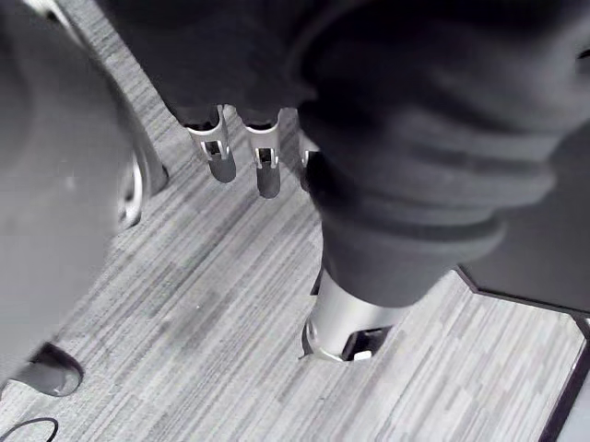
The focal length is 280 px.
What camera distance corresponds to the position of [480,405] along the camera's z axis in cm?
100.5

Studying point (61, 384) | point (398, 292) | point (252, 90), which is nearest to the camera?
point (252, 90)

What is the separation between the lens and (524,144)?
55 millimetres

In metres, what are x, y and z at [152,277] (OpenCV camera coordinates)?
(-0.306, 0.095, 0.577)

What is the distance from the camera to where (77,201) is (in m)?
0.103

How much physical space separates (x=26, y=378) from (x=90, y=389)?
4.47 inches

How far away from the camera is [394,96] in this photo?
5.6 centimetres

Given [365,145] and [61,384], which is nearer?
[365,145]

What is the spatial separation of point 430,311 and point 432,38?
3.159 feet

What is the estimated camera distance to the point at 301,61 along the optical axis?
66 mm

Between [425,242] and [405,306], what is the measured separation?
2.60 inches

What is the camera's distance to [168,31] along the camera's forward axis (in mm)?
69

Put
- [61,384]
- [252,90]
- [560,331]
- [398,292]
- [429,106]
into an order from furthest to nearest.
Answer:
[560,331]
[61,384]
[398,292]
[252,90]
[429,106]

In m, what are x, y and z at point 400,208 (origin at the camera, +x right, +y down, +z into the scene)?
(0.026, -0.006, 0.075)

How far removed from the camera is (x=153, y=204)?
0.571 m

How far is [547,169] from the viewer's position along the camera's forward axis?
81 mm

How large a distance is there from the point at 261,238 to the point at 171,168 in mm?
240

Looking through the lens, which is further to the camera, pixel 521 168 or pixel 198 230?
pixel 198 230

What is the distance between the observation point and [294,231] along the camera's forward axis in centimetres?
68.7

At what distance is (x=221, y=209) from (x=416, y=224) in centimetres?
58.2

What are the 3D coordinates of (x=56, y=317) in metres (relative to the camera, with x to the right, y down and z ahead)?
(-0.100, 0.035, 0.115)

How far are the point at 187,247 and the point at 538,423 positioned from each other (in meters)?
1.531

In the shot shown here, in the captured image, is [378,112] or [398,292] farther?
[398,292]
